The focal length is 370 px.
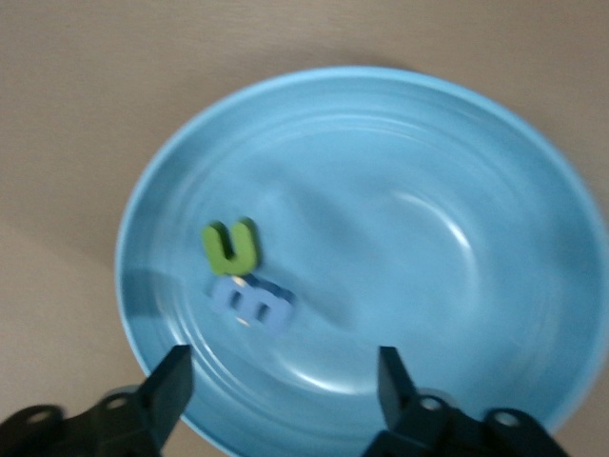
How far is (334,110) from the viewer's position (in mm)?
136

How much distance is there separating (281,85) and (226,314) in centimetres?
11.3

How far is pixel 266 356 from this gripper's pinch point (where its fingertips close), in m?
0.027

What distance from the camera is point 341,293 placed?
6.75 inches

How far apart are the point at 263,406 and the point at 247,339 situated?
0.040 metres

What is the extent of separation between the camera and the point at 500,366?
0.545 feet

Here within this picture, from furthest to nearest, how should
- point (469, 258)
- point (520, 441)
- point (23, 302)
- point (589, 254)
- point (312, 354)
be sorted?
point (23, 302) → point (312, 354) → point (469, 258) → point (589, 254) → point (520, 441)

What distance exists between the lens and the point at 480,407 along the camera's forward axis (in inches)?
6.74

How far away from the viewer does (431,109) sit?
12.9 cm

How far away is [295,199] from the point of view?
15.9 cm

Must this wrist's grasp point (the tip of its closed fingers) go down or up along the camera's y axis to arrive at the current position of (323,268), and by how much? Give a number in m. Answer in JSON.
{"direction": "up", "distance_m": 0.046}

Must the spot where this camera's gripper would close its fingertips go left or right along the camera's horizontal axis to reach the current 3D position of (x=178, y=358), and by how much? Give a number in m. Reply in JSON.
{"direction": "left", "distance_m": 0.039}

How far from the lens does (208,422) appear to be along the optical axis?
0.190 meters

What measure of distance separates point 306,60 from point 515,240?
0.358ft

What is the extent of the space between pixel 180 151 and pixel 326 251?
0.242 ft

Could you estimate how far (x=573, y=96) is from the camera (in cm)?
13.6

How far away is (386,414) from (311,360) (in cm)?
5.9

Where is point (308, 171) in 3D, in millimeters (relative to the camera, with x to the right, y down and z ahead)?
(1, -25, 153)

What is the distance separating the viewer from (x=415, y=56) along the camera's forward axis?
0.138 m

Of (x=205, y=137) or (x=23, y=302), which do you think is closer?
(x=205, y=137)

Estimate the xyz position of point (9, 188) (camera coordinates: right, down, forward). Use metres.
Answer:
(-0.148, -0.022, 0.182)

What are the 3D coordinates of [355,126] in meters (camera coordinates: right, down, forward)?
(0.018, -0.040, 0.140)

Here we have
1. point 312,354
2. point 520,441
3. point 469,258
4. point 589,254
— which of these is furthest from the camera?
point 312,354

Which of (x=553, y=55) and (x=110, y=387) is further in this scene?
(x=110, y=387)

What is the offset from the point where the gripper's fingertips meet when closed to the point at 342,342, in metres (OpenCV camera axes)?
(0.027, -0.009, 0.015)

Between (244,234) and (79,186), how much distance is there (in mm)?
86
